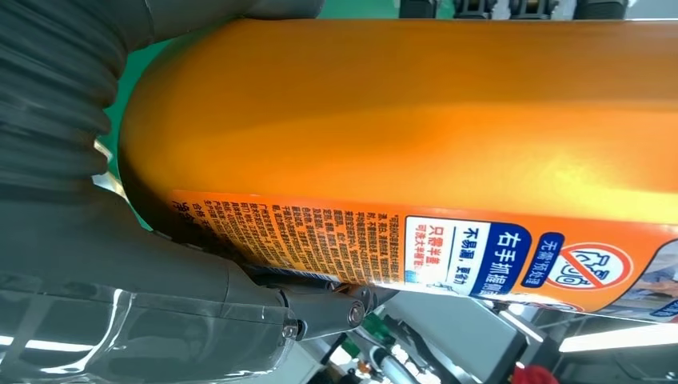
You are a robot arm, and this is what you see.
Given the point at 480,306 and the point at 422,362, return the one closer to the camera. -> the point at 480,306
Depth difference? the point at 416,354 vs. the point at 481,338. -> 0.29m
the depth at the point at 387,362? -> 1.53m
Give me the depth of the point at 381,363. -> 1.53m
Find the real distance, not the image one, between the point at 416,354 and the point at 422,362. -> 0.04m
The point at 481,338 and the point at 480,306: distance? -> 0.12m
